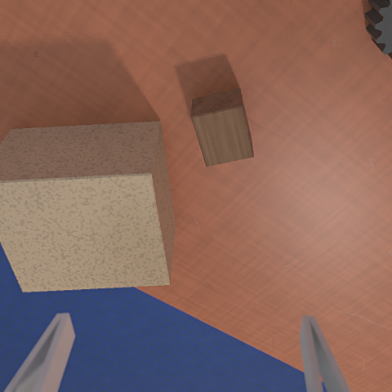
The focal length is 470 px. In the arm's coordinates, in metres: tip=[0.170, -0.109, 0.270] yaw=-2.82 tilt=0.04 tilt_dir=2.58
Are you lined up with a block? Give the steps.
Block: pixel (222, 127)
Going straight down, the gripper lands at: (198, 74)
Error right in the image: about 0.013 m
Error up in the image: about -0.021 m
Image right, in the arm's axes = (cos(yaw), sin(yaw)) = (cos(-2.82), sin(-2.82)) = (-0.949, -0.316)
Image up, in the arm's axes = (-sin(yaw), cos(yaw)) = (0.316, -0.949)
Move = error right * image right + error up * image up = 0.013 * (-0.949, -0.316) + (-0.021) * (0.316, -0.949) = (-0.019, 0.016) m
Target = tip + move = (0.170, -0.109) + (-0.019, 0.016) = (0.151, -0.093) m
Distance to move = sqrt((-0.019)^2 + 0.016^2) = 0.025 m
Lined up (within 0.02 m)? 0.025 >= 0.02, so no
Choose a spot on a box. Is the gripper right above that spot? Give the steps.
Box: pixel (82, 206)
Going straight down, the gripper lands at: (198, 74)
Error right in the image: about -0.060 m
Error up in the image: about -0.048 m
Image right, in the arm's axes = (cos(yaw), sin(yaw)) = (cos(-2.82), sin(-2.82)) = (-0.949, -0.316)
Image up, in the arm's axes = (-sin(yaw), cos(yaw)) = (0.316, -0.949)
Move = error right * image right + error up * image up = -0.060 * (-0.949, -0.316) + (-0.048) * (0.316, -0.949) = (0.042, 0.065) m
Target = tip + move = (0.170, -0.109) + (0.042, 0.065) = (0.212, -0.044) m
Distance to move = sqrt(0.042^2 + 0.065^2) = 0.077 m
Lined up (within 0.02 m)? 0.077 >= 0.02, so no
